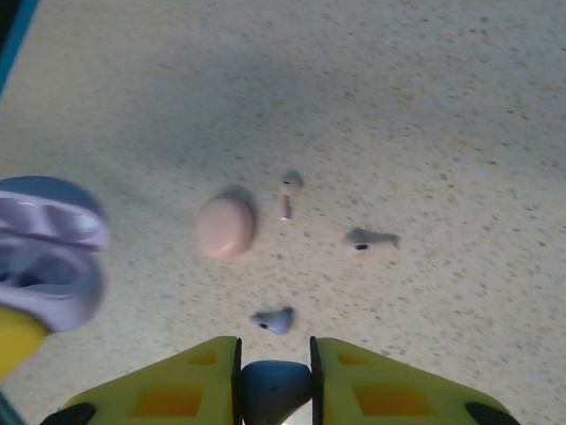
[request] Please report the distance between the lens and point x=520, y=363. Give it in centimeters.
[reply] Approx. 22.3 cm
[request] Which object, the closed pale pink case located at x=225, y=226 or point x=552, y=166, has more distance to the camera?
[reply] The closed pale pink case located at x=225, y=226
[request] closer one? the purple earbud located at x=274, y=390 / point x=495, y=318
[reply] The purple earbud located at x=274, y=390
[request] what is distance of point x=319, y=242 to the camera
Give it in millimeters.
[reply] Approx. 293 mm
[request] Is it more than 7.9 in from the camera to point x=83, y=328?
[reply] Yes
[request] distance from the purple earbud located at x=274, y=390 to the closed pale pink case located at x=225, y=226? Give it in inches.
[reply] Approx. 9.0 in
